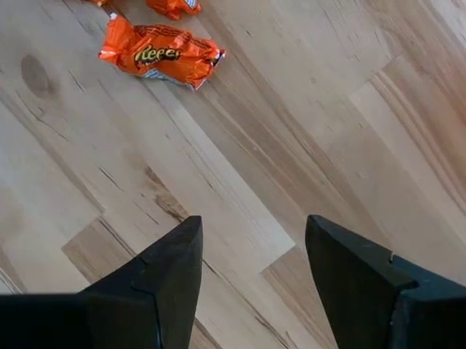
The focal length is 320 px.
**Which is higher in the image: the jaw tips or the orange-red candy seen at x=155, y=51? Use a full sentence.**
In the image, the orange-red candy seen at x=155, y=51 appears higher than the jaw tips.

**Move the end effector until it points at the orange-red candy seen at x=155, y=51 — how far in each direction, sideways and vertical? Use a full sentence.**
To point right at the orange-red candy seen at x=155, y=51, I need to shift 56 mm left and 59 mm up.

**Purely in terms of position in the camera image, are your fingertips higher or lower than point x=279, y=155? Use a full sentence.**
The fingertips are lower in the camera image.

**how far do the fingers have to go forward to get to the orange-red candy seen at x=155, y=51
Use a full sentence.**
The along-axis distance from the fingertips to the orange-red candy seen at x=155, y=51 works out to 109 mm.

